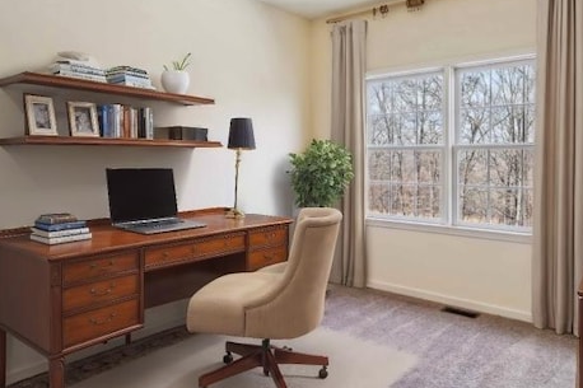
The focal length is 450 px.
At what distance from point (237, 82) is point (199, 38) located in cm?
46

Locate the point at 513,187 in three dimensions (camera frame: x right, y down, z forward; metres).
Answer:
(1.70, -0.05, 3.39)

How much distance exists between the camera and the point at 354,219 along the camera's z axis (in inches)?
162

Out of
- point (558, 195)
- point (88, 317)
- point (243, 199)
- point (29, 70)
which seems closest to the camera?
point (88, 317)

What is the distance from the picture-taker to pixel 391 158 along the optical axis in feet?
13.3

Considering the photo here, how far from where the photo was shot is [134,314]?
226 cm

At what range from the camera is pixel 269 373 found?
2431mm

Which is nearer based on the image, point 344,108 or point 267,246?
point 267,246

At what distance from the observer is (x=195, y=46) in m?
3.32

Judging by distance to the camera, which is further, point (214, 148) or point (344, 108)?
point (344, 108)

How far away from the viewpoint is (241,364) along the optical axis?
237 centimetres

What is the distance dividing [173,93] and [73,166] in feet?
2.46

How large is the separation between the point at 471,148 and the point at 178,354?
8.63 ft

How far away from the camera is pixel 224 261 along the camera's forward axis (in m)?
3.11

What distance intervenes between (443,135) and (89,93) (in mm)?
2642

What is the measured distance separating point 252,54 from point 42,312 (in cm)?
255

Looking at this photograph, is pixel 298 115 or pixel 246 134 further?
pixel 298 115

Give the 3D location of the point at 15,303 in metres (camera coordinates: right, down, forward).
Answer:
(-1.32, 0.52, 2.23)

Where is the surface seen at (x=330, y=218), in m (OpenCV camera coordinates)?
(0.18, 0.11, 2.12)

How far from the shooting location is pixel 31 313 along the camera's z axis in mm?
2104

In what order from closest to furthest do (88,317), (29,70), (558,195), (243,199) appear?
(88,317) → (29,70) → (558,195) → (243,199)

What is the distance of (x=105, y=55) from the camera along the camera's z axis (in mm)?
2820

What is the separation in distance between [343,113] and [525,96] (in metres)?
1.52
